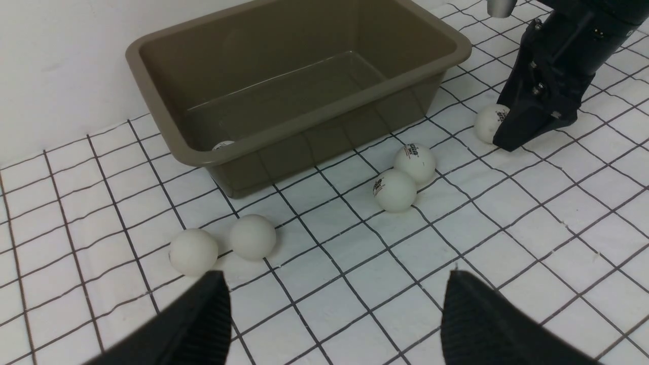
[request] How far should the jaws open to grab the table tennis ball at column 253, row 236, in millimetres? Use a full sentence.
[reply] The physical width of the table tennis ball at column 253, row 236 comes out to 39 millimetres.
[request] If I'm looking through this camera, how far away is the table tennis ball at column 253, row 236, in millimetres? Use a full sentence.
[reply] From the lens, the table tennis ball at column 253, row 236 is about 383 millimetres away.
